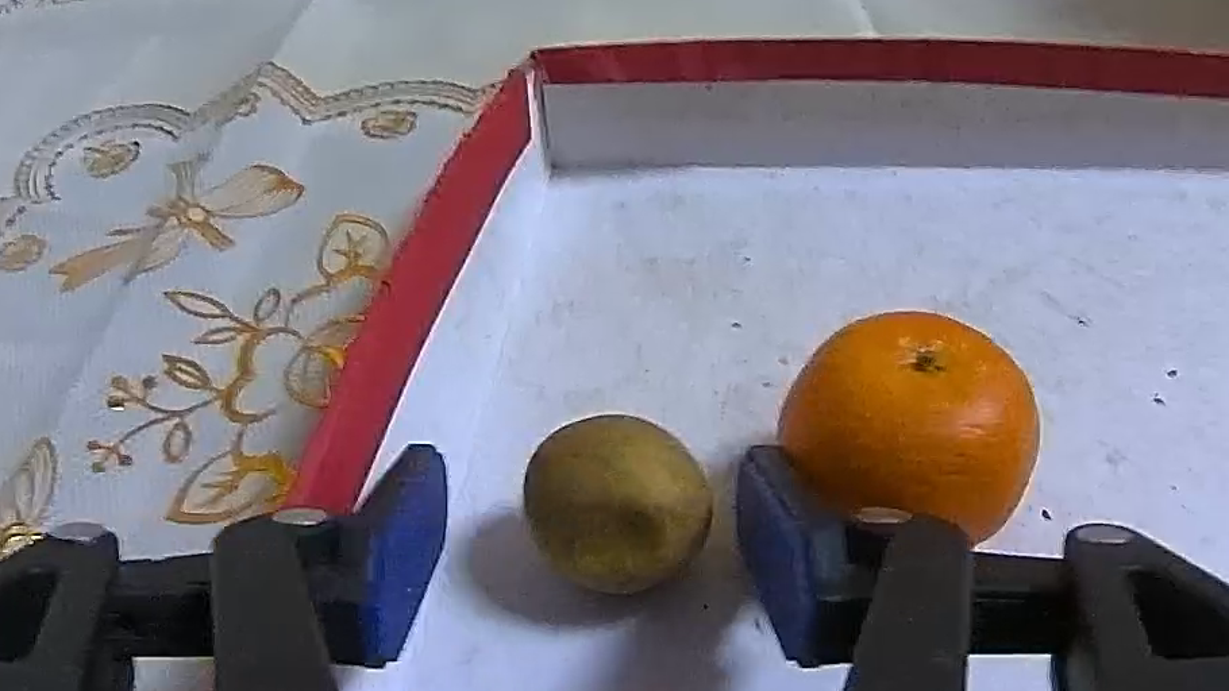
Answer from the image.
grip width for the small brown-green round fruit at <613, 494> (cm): 3
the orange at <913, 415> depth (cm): 15
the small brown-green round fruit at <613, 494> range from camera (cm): 14
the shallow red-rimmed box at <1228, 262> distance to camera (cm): 21
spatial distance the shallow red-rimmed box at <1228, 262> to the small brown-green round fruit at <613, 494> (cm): 16
